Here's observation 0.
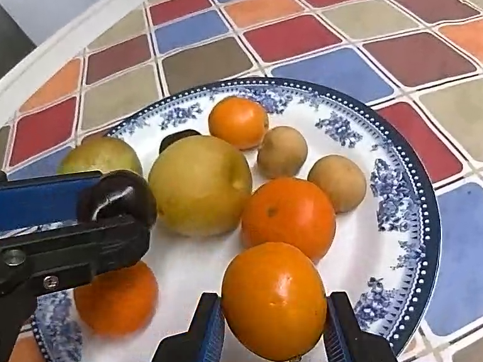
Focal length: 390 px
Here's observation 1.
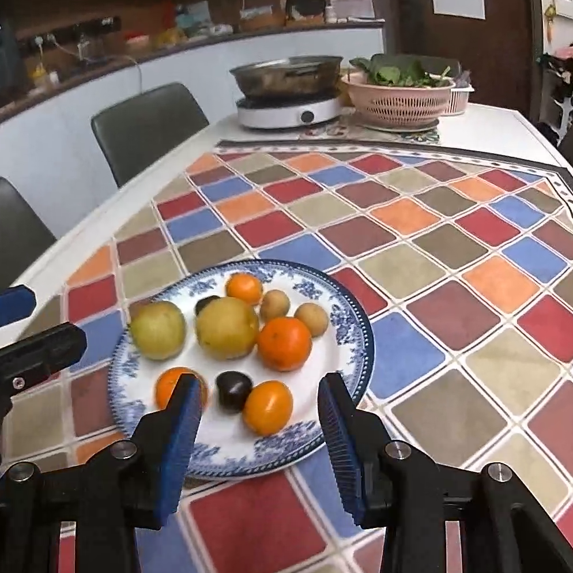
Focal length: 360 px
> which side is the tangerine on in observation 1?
left
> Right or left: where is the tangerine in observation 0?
left
